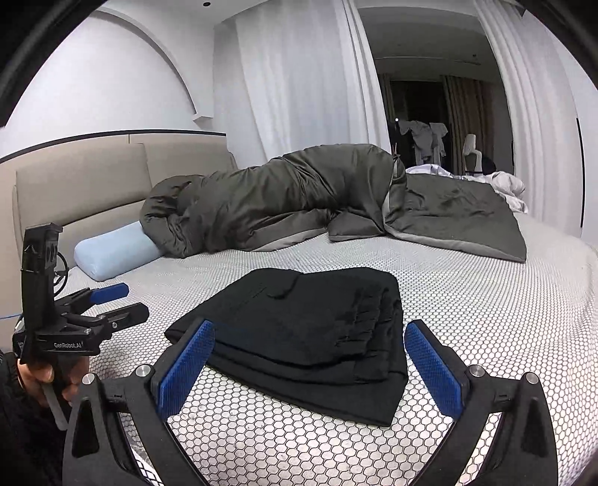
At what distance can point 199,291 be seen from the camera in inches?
22.15

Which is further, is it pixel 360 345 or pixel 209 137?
pixel 209 137

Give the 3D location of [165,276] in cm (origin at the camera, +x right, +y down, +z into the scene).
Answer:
(-48.5, 5.7, 67.9)

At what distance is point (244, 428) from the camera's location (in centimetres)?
20.2

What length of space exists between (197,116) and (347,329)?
2680mm

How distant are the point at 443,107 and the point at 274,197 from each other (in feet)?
15.95

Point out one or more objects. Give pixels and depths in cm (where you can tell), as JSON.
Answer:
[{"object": "beige headboard", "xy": [75, 187]}, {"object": "pants", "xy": [299, 322], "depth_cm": 31.7}]

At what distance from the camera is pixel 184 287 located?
1.928 feet

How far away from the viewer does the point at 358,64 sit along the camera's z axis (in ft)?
5.38

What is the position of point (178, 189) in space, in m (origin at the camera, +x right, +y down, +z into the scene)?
(-0.638, -0.350, 0.982)

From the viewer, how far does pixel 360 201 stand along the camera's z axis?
892mm

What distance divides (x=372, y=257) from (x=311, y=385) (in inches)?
18.55

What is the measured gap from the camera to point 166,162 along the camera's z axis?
1291 mm

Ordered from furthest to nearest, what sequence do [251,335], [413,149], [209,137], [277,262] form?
[413,149], [209,137], [277,262], [251,335]

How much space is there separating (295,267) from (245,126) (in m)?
2.27

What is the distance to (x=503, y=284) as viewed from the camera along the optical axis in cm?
38.3

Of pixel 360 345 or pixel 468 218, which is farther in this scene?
pixel 468 218

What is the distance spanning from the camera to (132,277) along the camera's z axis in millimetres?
684
